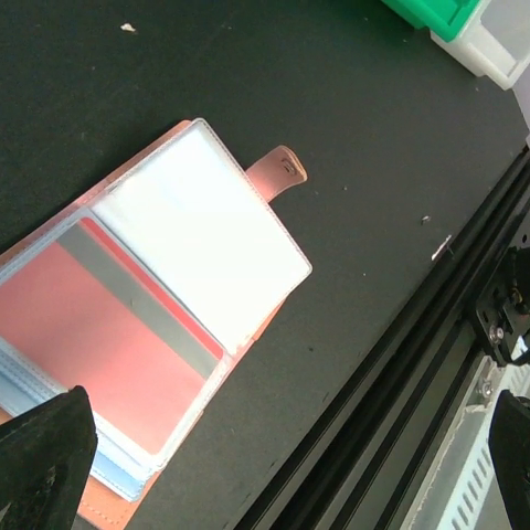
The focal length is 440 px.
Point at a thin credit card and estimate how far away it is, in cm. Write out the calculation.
Location: (82, 311)
Edges: (27, 262), (191, 401)
Apparent size = √((191 − 27)² + (401 − 262)²) = 215 px
Actual size ≈ 8.5 cm
Depth = focal length × actual size / apparent size = 440 × 8.5 / 215 = 17.4 cm
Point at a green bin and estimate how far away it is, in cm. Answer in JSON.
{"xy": [445, 17], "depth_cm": 37.6}
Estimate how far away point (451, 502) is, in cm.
30.7
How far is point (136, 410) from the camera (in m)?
0.169
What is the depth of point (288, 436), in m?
0.231
